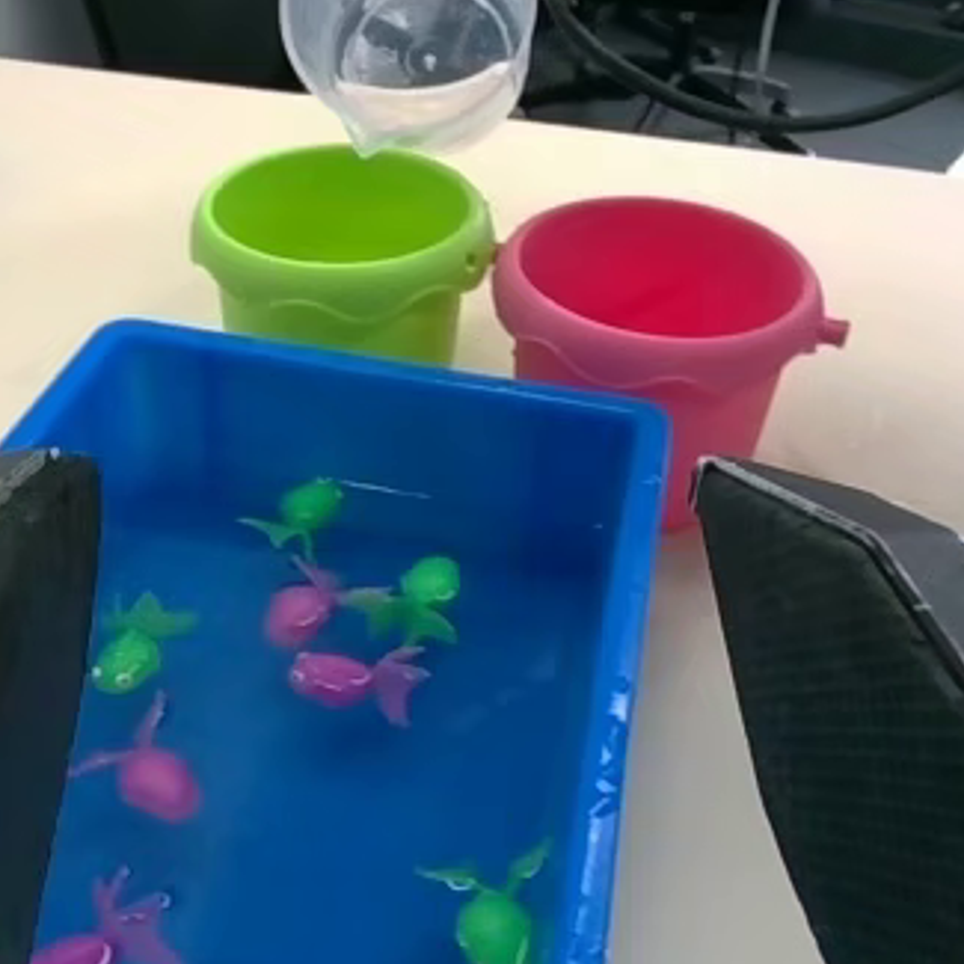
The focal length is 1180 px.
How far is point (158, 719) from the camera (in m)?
0.342
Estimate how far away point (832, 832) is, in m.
0.076
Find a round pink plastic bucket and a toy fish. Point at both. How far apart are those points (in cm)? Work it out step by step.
Round pink plastic bucket: pixel (677, 306), depth ≈ 47.7 cm
Toy fish: pixel (158, 784), depth ≈ 32.1 cm
Offset in the image plane ≈ 23.6 cm
Depth offset = 47.7 - 32.1 = 15.6 cm
Distance = sqrt(offset in the image plane^2 + depth offset^2) = sqrt(23.6^2 + 15.6^2) = 28.3 cm
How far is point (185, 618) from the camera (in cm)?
37.6
